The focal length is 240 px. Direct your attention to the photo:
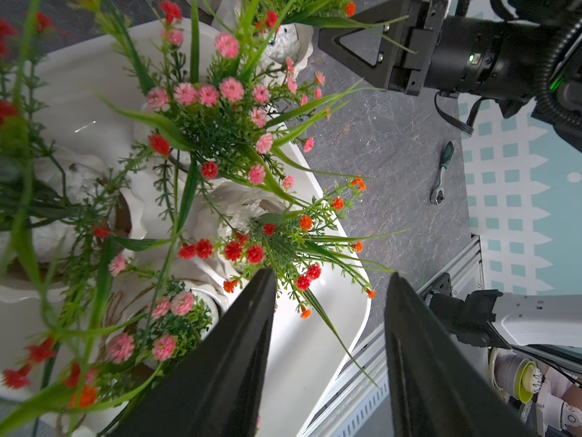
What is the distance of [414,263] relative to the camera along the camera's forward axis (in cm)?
51.5

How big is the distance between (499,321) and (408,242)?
0.188 meters

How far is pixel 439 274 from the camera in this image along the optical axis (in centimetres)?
57.6

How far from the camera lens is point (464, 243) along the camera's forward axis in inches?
27.23

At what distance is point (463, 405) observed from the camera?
0.048 meters

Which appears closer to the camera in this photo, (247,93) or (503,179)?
(247,93)

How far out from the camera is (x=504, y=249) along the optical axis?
2.074 feet

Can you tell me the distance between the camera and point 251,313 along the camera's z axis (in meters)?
0.074

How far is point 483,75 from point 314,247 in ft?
0.701

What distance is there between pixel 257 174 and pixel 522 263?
0.805 meters

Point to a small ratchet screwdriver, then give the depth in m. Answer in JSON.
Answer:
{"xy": [443, 172], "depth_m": 0.624}

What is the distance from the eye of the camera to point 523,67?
0.630 feet

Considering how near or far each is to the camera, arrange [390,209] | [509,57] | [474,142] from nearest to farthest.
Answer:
[509,57]
[390,209]
[474,142]

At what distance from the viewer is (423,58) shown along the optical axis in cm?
20.5

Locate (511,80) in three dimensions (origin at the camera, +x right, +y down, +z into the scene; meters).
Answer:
(0.191, -0.112, 0.198)

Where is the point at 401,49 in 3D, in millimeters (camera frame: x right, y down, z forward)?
(98, -140, 207)

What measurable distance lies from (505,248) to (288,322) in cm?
65.9

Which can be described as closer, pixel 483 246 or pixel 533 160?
pixel 533 160
